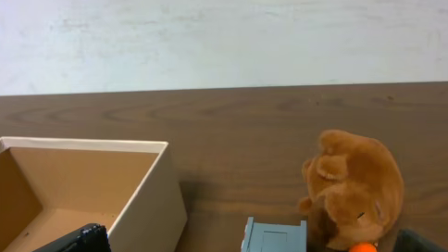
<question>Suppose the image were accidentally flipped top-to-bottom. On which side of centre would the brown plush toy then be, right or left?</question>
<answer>Right</answer>
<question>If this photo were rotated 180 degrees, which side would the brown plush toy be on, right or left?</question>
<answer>Left</answer>
